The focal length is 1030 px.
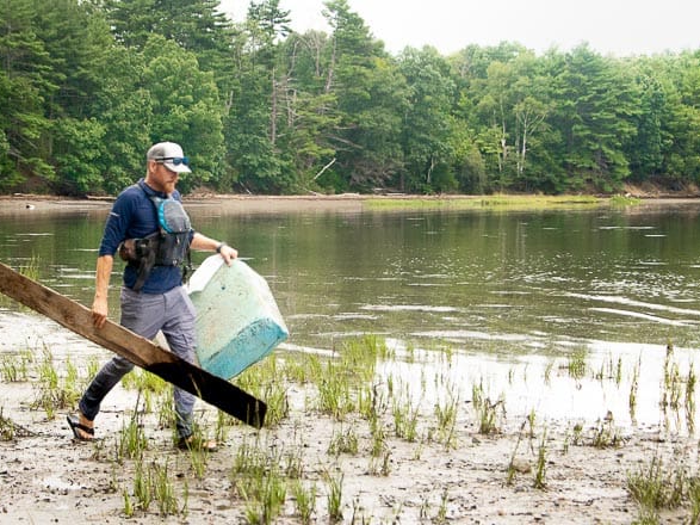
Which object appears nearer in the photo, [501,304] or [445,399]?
[445,399]

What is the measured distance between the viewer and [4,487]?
6.29 meters

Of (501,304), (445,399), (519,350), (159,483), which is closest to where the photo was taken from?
(159,483)

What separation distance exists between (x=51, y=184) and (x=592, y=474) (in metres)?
65.0

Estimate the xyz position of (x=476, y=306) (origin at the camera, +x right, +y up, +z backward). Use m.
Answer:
(2.31, -0.79, -18.77)

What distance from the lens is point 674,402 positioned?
968 centimetres

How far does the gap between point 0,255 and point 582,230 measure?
88.8 ft

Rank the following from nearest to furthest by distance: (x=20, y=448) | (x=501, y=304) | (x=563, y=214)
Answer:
(x=20, y=448) → (x=501, y=304) → (x=563, y=214)

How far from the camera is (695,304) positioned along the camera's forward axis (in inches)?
749

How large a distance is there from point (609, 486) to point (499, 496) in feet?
2.71

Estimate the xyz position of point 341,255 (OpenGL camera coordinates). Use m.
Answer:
(-0.24, 0.19, -30.20)

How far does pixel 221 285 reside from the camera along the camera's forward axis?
7.59 m

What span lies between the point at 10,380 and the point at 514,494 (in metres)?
5.50

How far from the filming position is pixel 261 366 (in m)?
11.0

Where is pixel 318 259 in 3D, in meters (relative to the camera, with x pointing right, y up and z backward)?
(-0.86, 0.08, -28.52)

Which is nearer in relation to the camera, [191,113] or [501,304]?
[501,304]

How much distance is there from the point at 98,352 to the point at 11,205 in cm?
4892

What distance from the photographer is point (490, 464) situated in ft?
23.4

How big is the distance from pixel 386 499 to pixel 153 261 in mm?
2283

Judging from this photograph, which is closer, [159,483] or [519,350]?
[159,483]

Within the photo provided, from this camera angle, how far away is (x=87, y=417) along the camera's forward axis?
7434 millimetres

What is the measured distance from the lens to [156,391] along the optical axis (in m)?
9.32

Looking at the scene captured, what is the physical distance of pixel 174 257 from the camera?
7196 millimetres
